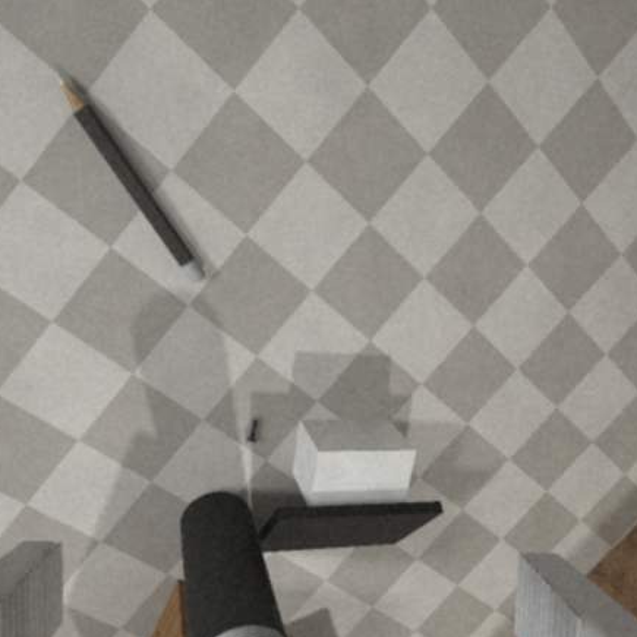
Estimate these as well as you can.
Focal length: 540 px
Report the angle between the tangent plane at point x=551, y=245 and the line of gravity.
about 90°
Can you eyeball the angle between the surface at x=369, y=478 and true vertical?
about 90°
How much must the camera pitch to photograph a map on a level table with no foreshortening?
about 23°
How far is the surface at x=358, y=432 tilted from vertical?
about 0°
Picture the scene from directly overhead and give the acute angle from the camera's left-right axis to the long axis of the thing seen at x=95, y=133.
about 60°
